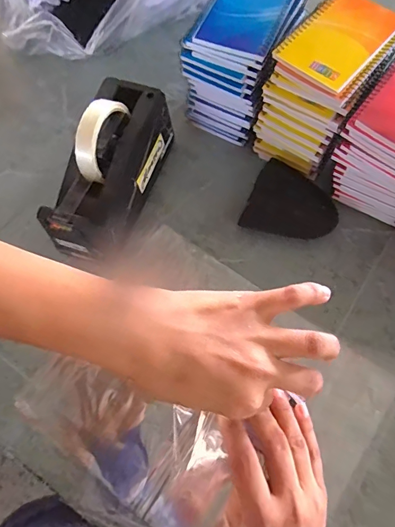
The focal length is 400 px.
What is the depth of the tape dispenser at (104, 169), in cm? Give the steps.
Edges: (148, 86), (70, 256)
True span ≈ 21.4 cm
Span in pixels = √((148 - 70)² + (256 - 86)²) = 187 px
Distance = focal length × true span / span in pixels = 400 × 21.4 / 187 = 45.8 cm
